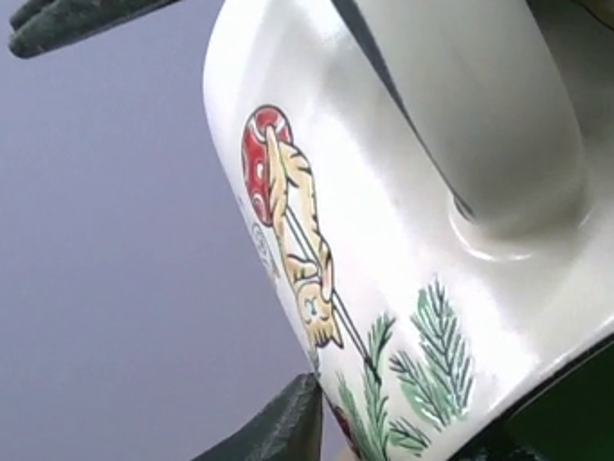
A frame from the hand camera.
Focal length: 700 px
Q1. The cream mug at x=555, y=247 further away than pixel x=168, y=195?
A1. no

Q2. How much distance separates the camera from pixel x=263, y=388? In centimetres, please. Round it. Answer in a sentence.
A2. Seen from the camera, pixel x=263, y=388 lies at a depth of 74 centimetres.

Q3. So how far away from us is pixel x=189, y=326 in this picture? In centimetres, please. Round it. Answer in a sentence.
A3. Pixel x=189, y=326 lies at roughly 70 centimetres from the camera.

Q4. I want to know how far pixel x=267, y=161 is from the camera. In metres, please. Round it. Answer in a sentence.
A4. Looking through the camera, pixel x=267, y=161 is about 0.12 metres away.

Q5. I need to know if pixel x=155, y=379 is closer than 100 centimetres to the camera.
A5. yes

